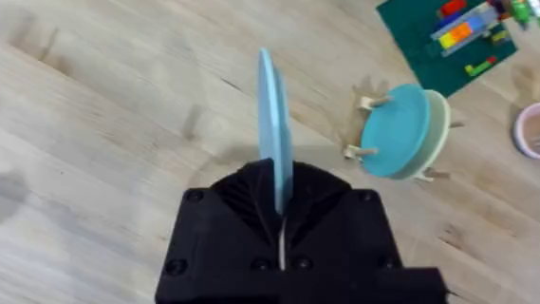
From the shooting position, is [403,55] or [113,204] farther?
[403,55]

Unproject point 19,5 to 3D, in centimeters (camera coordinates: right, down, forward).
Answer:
(-29.9, -17.6, 41.6)

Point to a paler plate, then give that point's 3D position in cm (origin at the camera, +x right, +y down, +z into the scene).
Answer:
(437, 133), at (17.4, -1.9, 35.8)

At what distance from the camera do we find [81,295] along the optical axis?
422mm

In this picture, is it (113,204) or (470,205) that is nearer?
(113,204)

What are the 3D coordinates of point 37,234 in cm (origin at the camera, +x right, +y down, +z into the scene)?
(-27.4, 9.7, 41.7)

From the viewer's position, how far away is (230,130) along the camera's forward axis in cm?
44.6

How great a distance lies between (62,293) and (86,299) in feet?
0.095

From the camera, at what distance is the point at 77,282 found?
0.422m

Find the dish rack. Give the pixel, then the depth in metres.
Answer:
(363, 153), 0.431 metres

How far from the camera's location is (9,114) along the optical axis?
1.360 feet

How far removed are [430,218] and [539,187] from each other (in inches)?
7.06

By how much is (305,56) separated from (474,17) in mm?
210

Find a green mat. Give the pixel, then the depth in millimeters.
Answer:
(408, 25), 475 millimeters

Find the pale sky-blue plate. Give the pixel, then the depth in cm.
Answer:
(273, 133), 16.4 cm

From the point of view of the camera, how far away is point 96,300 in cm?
42.4

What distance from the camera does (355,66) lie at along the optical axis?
18.42 inches

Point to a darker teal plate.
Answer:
(394, 128)

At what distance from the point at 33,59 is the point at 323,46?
358mm

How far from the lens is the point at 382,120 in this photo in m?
0.425

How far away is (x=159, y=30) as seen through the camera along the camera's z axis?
1.432 feet
